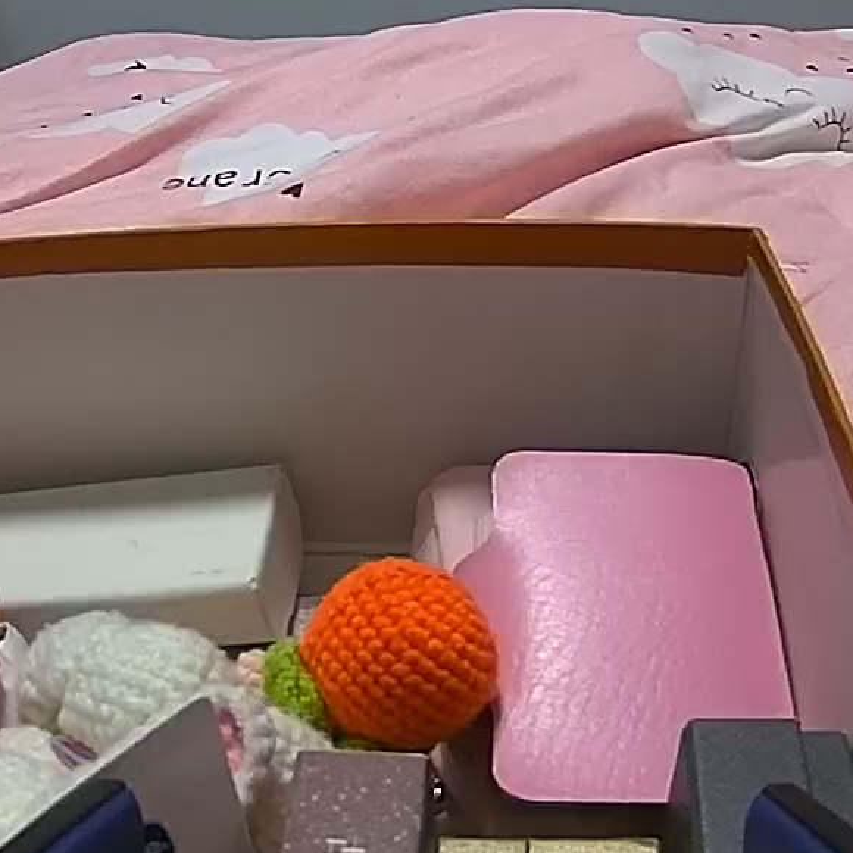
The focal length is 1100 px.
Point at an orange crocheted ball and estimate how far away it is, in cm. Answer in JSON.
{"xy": [400, 649], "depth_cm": 23.0}
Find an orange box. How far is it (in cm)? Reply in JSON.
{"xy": [261, 247], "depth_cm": 29.6}
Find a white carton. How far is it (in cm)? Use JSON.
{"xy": [113, 539], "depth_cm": 31.3}
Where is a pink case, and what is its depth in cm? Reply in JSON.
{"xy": [628, 612], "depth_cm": 26.4}
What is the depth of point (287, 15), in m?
1.965
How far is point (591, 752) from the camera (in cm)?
23.8
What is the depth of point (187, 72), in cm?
110.6
